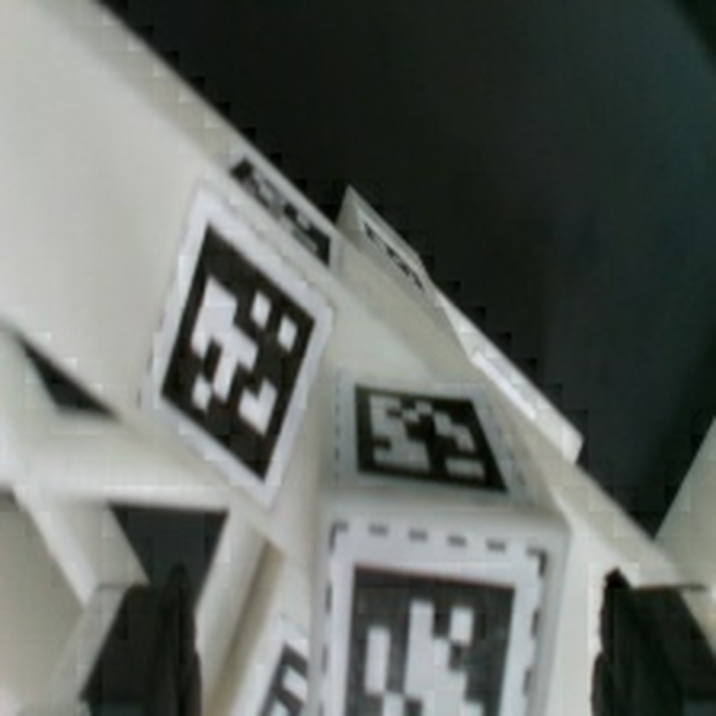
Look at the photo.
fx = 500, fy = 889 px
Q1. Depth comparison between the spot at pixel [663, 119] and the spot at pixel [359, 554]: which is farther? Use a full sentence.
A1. Of the two, the spot at pixel [663, 119] and the spot at pixel [359, 554], the farther is the spot at pixel [663, 119].

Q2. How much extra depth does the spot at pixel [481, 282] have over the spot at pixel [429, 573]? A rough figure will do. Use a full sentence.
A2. In this image, the spot at pixel [481, 282] is behind the spot at pixel [429, 573] by roughly 13 centimeters.

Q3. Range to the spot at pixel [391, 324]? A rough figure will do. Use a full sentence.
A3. Looking through the camera, the spot at pixel [391, 324] is about 9 centimeters away.

